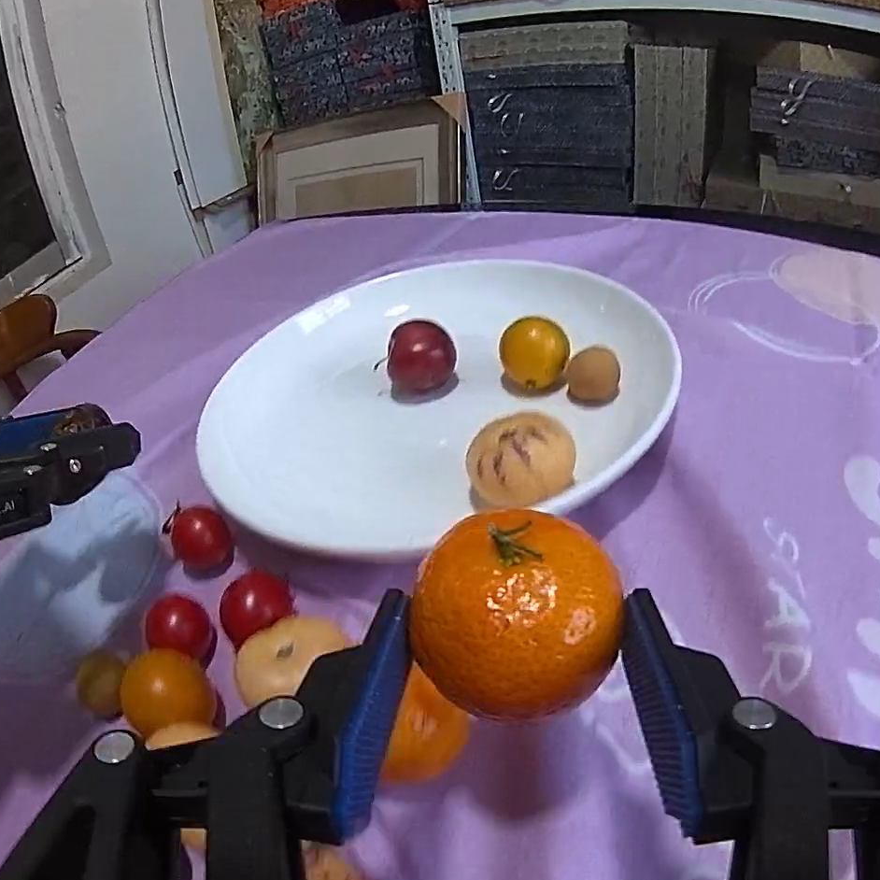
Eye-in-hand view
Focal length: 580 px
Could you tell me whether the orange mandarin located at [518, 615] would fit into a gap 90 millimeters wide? yes
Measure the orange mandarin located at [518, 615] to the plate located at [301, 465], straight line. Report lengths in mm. roughly 217 millimeters
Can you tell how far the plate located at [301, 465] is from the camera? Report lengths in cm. roughly 28.5 centimeters
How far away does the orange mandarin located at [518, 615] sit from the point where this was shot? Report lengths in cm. roughly 10.2 centimeters
